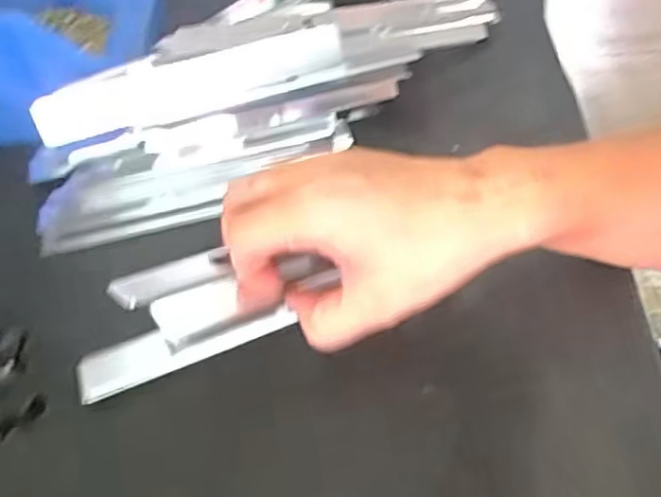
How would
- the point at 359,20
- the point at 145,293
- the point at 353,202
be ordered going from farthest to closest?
the point at 359,20
the point at 145,293
the point at 353,202

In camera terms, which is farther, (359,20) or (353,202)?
(359,20)

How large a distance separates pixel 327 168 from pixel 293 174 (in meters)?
0.019

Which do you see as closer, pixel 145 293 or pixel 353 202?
pixel 353 202

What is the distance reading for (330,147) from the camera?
0.489m

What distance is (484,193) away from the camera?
30.0 cm

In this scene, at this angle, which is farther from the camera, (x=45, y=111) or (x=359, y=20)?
(x=359, y=20)

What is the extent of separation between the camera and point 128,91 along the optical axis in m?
0.463

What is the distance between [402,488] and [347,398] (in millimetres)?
60

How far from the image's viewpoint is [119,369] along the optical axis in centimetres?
39.1

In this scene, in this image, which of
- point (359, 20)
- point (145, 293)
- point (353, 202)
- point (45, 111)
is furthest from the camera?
point (359, 20)

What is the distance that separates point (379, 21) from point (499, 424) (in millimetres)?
343

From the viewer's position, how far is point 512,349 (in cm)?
37.7

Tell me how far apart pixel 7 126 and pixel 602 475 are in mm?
499

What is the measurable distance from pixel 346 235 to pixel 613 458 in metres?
0.181

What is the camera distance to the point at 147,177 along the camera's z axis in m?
0.485

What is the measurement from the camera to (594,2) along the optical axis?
1.886 m

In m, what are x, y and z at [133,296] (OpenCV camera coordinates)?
(-0.091, 0.023, 0.323)

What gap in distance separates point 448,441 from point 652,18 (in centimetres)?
174.5

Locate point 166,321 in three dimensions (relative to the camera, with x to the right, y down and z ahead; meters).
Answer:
(-0.092, 0.042, 0.395)

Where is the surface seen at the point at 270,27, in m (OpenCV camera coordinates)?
(-0.044, -0.175, 0.530)

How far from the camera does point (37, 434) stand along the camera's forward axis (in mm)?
389

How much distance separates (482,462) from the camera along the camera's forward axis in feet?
1.127
